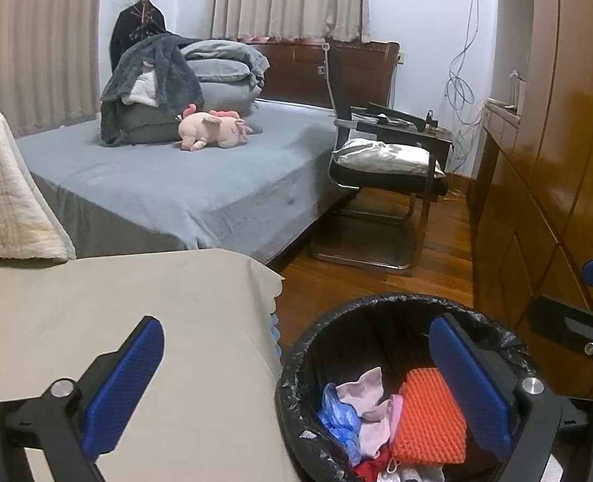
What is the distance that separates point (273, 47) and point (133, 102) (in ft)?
5.32

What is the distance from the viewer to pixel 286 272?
1.40m

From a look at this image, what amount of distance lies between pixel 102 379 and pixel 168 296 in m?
0.42

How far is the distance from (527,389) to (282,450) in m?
0.29

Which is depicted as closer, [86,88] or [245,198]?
[245,198]

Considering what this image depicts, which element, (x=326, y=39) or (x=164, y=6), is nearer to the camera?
(x=326, y=39)

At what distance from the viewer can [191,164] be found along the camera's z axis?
3.612 feet

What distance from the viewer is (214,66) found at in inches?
54.82

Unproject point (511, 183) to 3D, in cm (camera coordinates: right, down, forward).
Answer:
(84.3, -21.2, 108.6)

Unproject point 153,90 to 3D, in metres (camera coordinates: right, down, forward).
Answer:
(-0.653, -0.677, 1.295)

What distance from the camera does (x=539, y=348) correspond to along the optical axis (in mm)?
535

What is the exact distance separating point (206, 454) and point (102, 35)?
121.65 inches

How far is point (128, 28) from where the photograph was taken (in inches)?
84.59

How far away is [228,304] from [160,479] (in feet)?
0.90

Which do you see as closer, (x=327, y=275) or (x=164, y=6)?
(x=327, y=275)

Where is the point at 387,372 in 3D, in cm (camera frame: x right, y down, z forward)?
(14.3, 20.8, 48.2)

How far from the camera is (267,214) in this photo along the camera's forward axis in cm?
112.0

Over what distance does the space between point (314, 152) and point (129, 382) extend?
1.41 metres

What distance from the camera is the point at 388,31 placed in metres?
2.06

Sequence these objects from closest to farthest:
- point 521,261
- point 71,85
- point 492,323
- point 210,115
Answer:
point 492,323 < point 521,261 < point 210,115 < point 71,85

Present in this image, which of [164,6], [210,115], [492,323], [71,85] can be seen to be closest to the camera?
[492,323]

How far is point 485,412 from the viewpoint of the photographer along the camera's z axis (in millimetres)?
74

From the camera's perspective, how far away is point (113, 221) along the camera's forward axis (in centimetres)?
86.1
